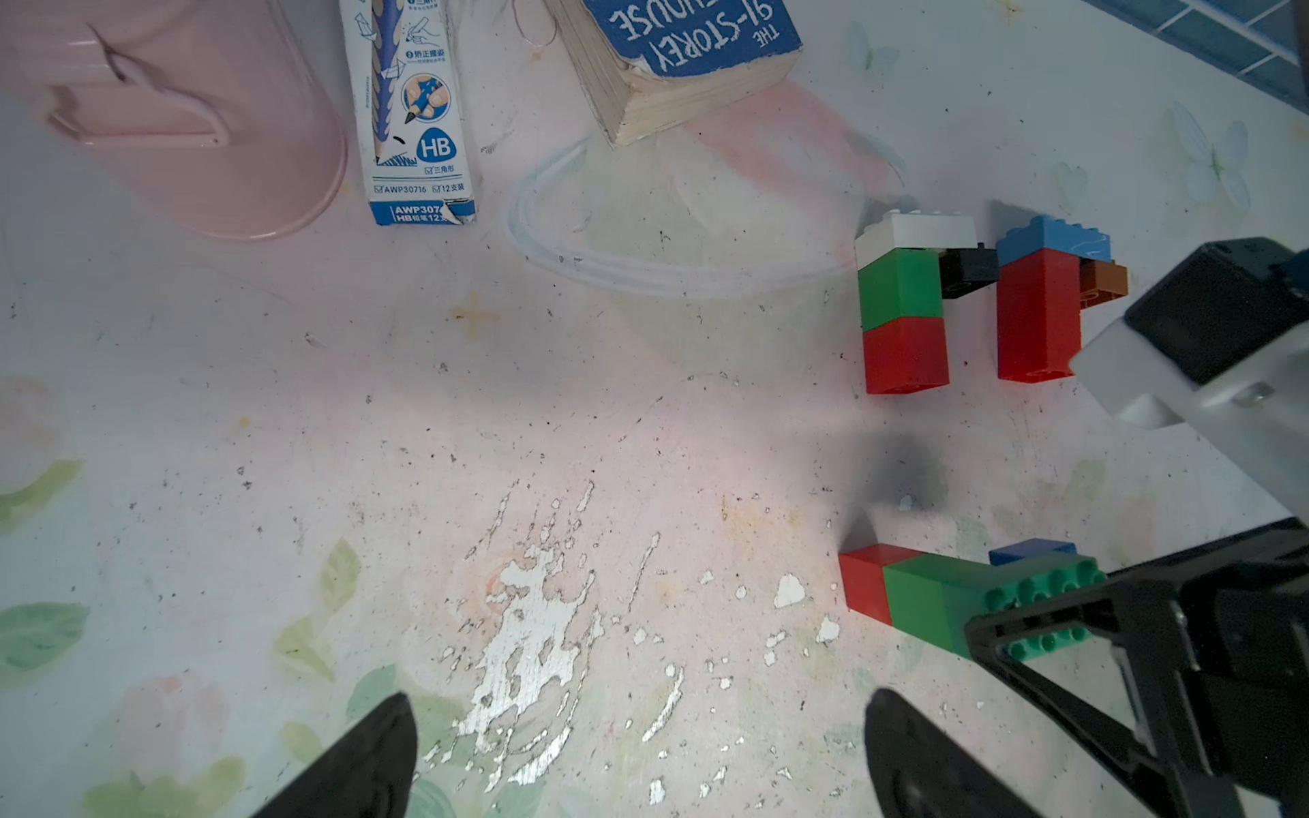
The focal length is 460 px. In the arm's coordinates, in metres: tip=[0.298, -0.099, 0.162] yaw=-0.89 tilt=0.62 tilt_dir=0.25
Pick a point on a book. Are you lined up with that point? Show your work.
Book: at (665, 58)
Spot straight below the gripper: (557, 566)
Offset right in the image: about 0.047 m
Offset up in the image: about 0.244 m
Image right, in the arm's axes = (cos(yaw), sin(yaw)) = (cos(-0.89), sin(-0.89)) = (0.629, -0.777)
Image up, in the arm's axes = (-sin(yaw), cos(yaw)) = (0.777, 0.629)
Move = offset right * image right + offset up * image up = 0.047 * (0.629, -0.777) + 0.244 * (0.777, 0.629) = (0.219, 0.117) m
New position = tip + move = (0.298, -0.099) + (0.219, 0.117) = (0.517, 0.018) m
Distance to move = sqrt(0.219^2 + 0.117^2) = 0.248 m
Lined up (within 0.02 m)? 0.248 >= 0.02, so no
